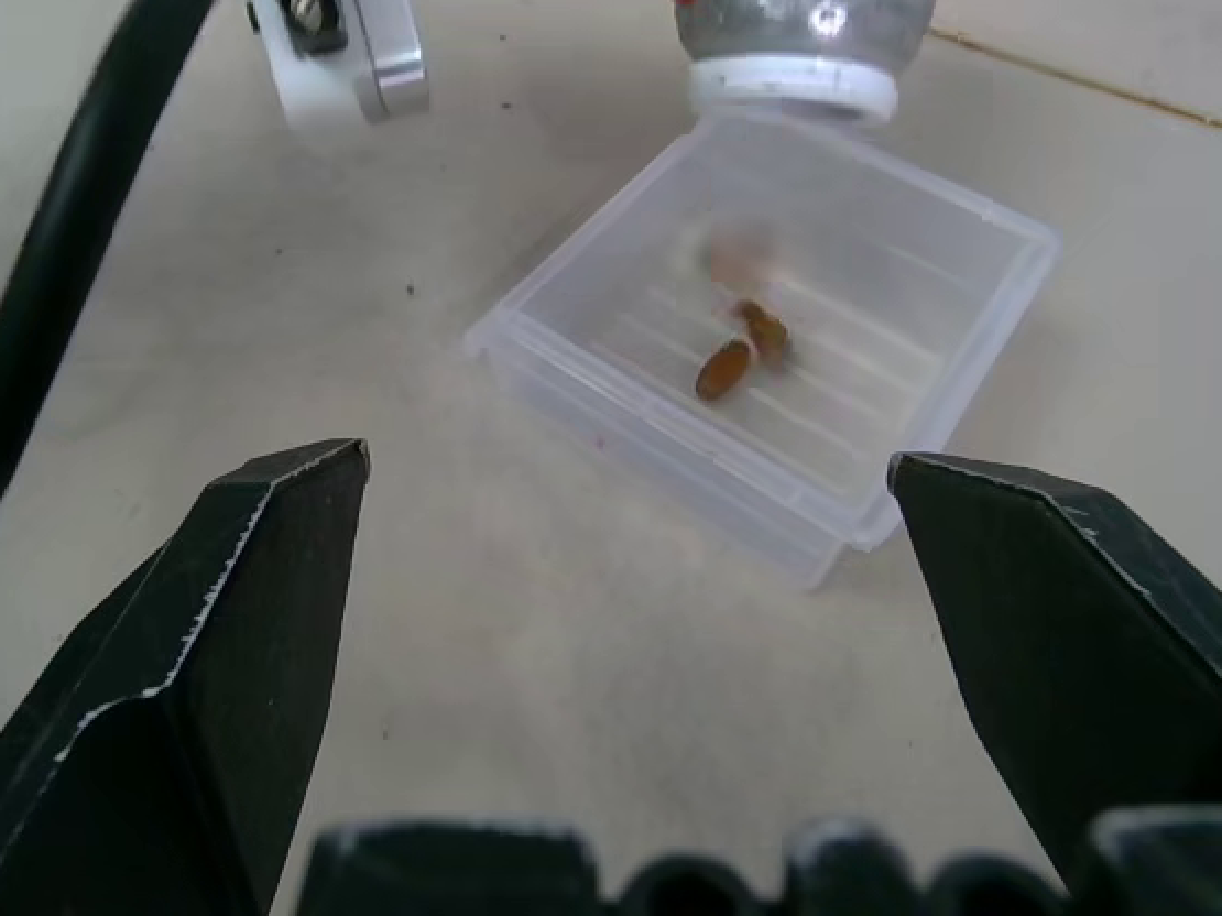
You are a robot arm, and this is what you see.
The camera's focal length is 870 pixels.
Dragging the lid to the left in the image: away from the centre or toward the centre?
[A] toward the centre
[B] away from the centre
A
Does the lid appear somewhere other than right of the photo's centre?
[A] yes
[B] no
B
